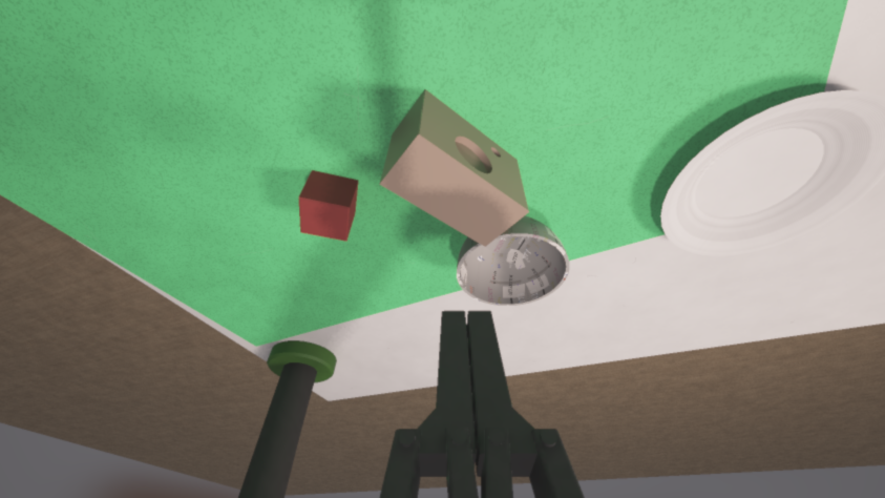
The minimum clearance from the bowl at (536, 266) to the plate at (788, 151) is 3.1 inches.
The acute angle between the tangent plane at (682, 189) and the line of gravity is 63°.
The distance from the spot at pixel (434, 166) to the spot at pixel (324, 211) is 4.0 inches.
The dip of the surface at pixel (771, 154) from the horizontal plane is 0°.
